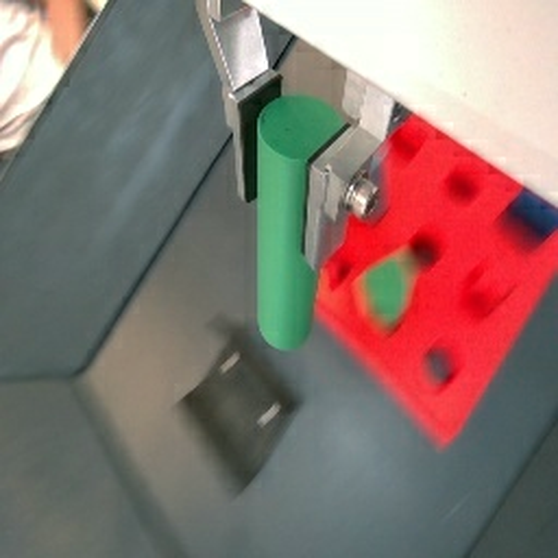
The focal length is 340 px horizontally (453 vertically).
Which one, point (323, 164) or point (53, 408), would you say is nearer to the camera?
point (323, 164)

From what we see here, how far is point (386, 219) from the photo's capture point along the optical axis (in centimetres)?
39.5

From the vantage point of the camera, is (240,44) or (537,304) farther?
(537,304)

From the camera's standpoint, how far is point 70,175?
488 millimetres

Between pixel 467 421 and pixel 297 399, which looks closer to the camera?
pixel 467 421

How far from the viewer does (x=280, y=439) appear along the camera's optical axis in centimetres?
43.6

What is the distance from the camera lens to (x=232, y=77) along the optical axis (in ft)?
0.416

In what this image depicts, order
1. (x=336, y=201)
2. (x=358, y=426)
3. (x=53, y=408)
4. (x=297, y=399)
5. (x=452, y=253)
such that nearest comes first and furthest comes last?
(x=336, y=201) < (x=452, y=253) < (x=358, y=426) < (x=297, y=399) < (x=53, y=408)

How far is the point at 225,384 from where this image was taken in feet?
1.523

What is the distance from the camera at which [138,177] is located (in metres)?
0.511

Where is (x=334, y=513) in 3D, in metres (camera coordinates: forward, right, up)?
(0.402, 0.073, -0.209)

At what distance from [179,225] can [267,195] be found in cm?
43.7

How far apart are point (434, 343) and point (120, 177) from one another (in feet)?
1.492

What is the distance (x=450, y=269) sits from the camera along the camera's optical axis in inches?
14.38

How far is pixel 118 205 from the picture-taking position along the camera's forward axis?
51.1 cm

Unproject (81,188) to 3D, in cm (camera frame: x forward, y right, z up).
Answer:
(49.4, -28.0, 9.9)

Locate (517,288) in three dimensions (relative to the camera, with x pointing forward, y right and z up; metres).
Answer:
(0.342, 0.249, -0.008)

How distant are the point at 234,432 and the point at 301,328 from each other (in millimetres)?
302

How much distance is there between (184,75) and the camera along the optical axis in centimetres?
50.3

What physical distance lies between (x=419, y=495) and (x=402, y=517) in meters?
0.027

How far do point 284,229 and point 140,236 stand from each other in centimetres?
44.3

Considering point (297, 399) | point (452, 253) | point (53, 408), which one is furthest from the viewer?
point (53, 408)

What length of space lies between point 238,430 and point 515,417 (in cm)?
32.1
